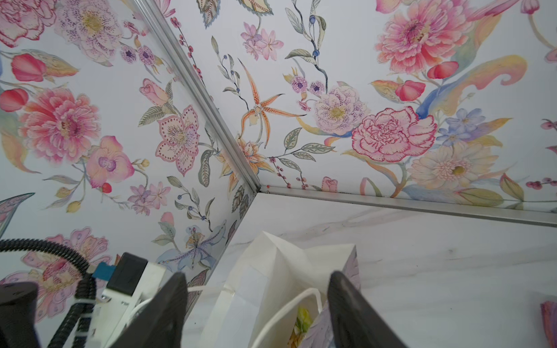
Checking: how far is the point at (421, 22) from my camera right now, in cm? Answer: I'd say 35.1 cm.
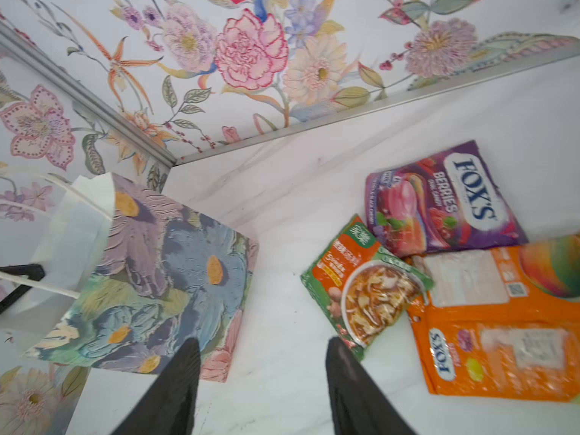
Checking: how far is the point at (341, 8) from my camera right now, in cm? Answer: I'd say 38.2 cm.
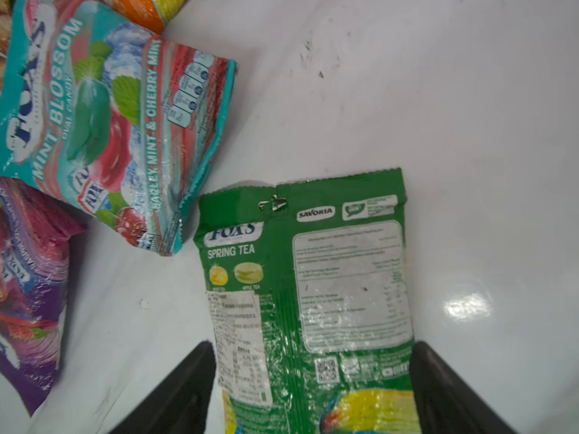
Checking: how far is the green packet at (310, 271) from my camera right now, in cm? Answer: I'd say 13.5 cm.
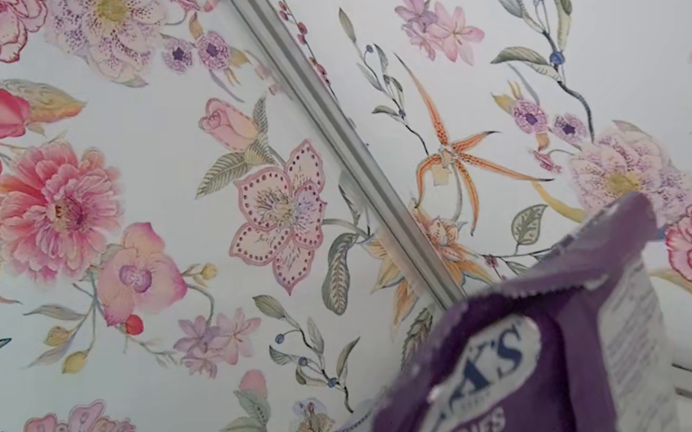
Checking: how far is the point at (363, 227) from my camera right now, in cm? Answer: I'd say 78.1 cm.
